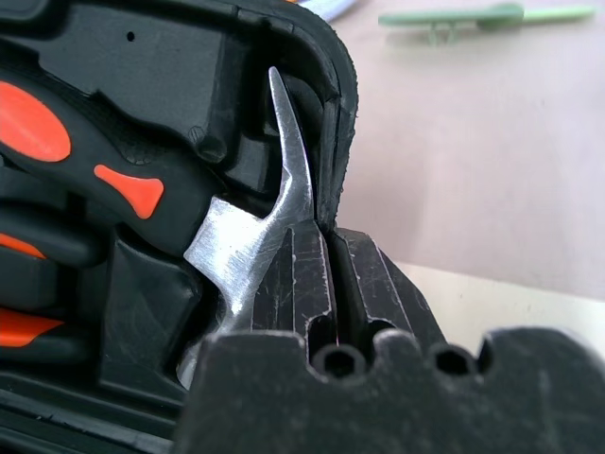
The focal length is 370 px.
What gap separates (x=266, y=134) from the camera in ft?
0.416

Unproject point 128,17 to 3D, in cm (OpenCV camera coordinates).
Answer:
(-5.3, -6.5, 11.6)

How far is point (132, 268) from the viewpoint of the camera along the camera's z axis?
0.423ft

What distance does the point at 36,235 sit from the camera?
0.132m

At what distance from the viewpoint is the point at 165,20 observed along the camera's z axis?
0.376ft

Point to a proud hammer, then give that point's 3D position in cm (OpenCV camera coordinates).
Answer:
(255, 227), at (-1.4, 0.1, 11.8)

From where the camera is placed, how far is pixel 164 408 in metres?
0.143

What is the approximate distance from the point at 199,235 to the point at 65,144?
5.1cm

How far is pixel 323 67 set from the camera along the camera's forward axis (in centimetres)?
10.8

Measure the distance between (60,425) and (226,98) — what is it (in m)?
0.138

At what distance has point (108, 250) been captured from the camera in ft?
0.451

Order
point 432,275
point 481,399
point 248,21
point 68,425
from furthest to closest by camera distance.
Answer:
point 432,275 > point 68,425 > point 248,21 > point 481,399

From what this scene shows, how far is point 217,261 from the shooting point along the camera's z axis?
121mm

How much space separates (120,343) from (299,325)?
0.105 meters

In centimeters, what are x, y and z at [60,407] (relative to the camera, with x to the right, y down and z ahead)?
(-9.3, 7.1, 14.4)

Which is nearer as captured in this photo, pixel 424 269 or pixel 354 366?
pixel 354 366

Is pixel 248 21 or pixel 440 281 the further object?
pixel 440 281

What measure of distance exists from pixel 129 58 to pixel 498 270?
17.4 centimetres
